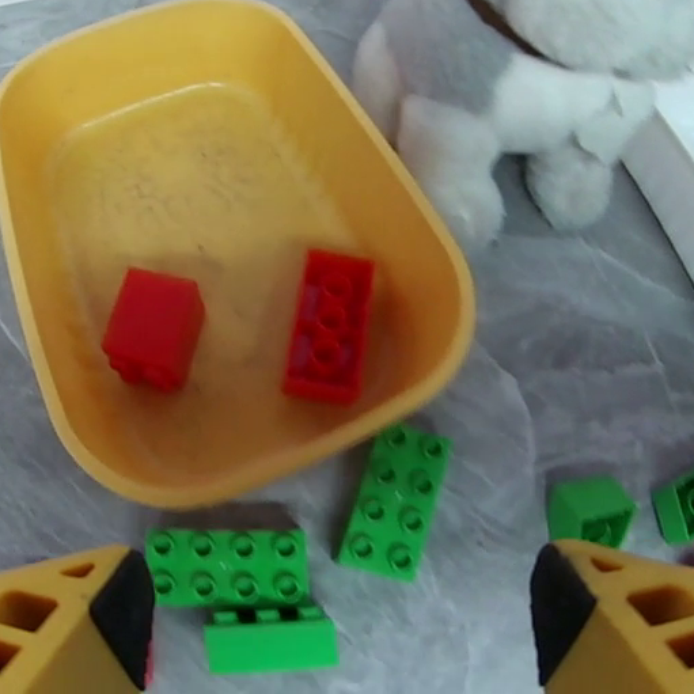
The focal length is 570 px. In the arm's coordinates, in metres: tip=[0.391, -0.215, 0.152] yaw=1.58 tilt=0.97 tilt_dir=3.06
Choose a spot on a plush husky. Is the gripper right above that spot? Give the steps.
Plush husky: at (528, 50)
Going straight down, the gripper lands at: (306, 570)
Gap right in the image ≈ 0.078 m
Gap up in the image ≈ 0.189 m
Image right, in the arm's axes = (cos(yaw), sin(yaw)) = (cos(1.58), sin(1.58)) = (-0.009, 1.000)
Image up, in the arm's axes = (-sin(yaw), cos(yaw)) = (-1.000, -0.009)
Move = gap right × image right + gap up × image up = 0.078 × (-0.009, 1.000) + 0.189 × (-1.000, -0.009) = (-0.190, 0.076) m
Goal = tip + move = (0.391, -0.215) + (-0.190, 0.076) = (0.201, -0.139) m
Length of the move = √((-0.190)² + 0.076²) = 0.205 m
Lined up (within 0.02 m)? 0.205 ≥ 0.02, so no
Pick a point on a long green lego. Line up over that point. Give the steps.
Long green lego: at (386, 537)
Going straight down, the gripper lands at: (306, 570)
Gap right in the image ≈ 0.032 m
Gap up in the image ≈ 0.014 m
Image right, in the arm's axes = (cos(yaw), sin(yaw)) = (cos(1.58), sin(1.58)) = (-0.009, 1.000)
Image up, in the arm's axes = (-sin(yaw), cos(yaw)) = (-1.000, -0.009)
Move = gap right × image right + gap up × image up = 0.032 × (-0.009, 1.000) + 0.014 × (-1.000, -0.009) = (-0.014, 0.032) m
Goal = tip + move = (0.391, -0.215) + (-0.014, 0.032) = (0.377, -0.183) m
Length of the move = √((-0.014)² + 0.032²) = 0.035 m
Lined up already (within 0.02 m)? 0.035 ≥ 0.02, so no
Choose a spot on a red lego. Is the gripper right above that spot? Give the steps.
Red lego: at (155, 322)
Going straight down, the gripper lands at: (306, 570)
Gap right in the image ≈ -0.064 m
Gap up in the image ≈ 0.093 m
Image right, in the arm's axes = (cos(yaw), sin(yaw)) = (cos(1.58), sin(1.58)) = (-0.009, 1.000)
Image up, in the arm's axes = (-sin(yaw), cos(yaw)) = (-1.000, -0.009)
Move = gap right × image right + gap up × image up = -0.064 × (-0.009, 1.000) + 0.093 × (-1.000, -0.009) = (-0.092, -0.065) m
Goal = tip + move = (0.391, -0.215) + (-0.092, -0.065) = (0.299, -0.280) m
Length of the move = √((-0.092)² + (-0.065)²) = 0.113 m
Lined up (within 0.02 m)? 0.113 ≥ 0.02, so no
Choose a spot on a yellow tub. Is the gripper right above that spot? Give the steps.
Yellow tub: at (182, 139)
Going straight down, the gripper lands at: (306, 570)
Gap right in the image ≈ -0.076 m
Gap up in the image ≈ 0.218 m
Image right, in the arm's axes = (cos(yaw), sin(yaw)) = (cos(1.58), sin(1.58)) = (-0.009, 1.000)
Image up, in the arm's axes = (-sin(yaw), cos(yaw)) = (-1.000, -0.009)
Move = gap right × image right + gap up × image up = -0.076 × (-0.009, 1.000) + 0.218 × (-1.000, -0.009) = (-0.217, -0.078) m
Goal = tip + move = (0.391, -0.215) + (-0.217, -0.078) = (0.174, -0.293) m
Length of the move = √((-0.217)² + (-0.078)²) = 0.231 m
Lined up (within 0.02 m)? 0.231 ≥ 0.02, so no
